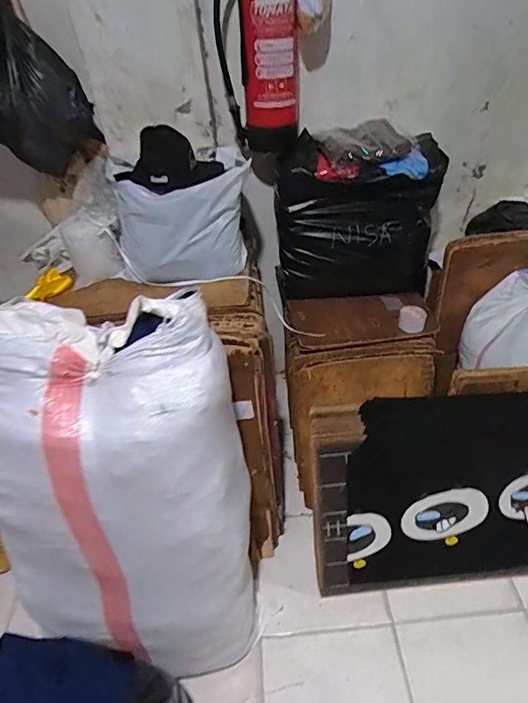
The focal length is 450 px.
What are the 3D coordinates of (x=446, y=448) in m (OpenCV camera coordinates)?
(0.494, 0.264, 1.192)

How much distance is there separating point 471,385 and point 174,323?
85.5 centimetres

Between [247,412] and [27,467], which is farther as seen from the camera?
[247,412]

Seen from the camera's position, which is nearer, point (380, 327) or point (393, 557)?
point (393, 557)

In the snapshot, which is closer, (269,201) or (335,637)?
(335,637)

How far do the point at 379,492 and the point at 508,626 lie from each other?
588mm

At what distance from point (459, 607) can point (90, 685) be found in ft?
3.48

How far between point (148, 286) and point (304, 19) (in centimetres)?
82.7

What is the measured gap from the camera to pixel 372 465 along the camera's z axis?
3.989 feet

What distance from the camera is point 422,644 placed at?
1230 millimetres

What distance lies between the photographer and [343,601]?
1.35m

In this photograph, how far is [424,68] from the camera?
153.4 cm

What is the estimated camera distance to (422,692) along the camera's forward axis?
1125 mm

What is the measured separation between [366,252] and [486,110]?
25.72 inches

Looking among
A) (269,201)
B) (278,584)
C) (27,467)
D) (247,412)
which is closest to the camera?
(27,467)

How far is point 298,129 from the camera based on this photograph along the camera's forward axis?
1.54 meters

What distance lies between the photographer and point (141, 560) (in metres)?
0.94

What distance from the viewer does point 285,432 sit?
196.0cm

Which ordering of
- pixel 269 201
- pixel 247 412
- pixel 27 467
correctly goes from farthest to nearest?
pixel 269 201
pixel 247 412
pixel 27 467

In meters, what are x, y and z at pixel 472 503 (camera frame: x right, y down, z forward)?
(0.591, 0.431, 1.225)

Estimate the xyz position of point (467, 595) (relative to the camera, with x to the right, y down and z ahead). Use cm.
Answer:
(63.7, 76.4, 132.7)

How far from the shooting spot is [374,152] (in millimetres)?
1394

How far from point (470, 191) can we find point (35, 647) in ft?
6.55
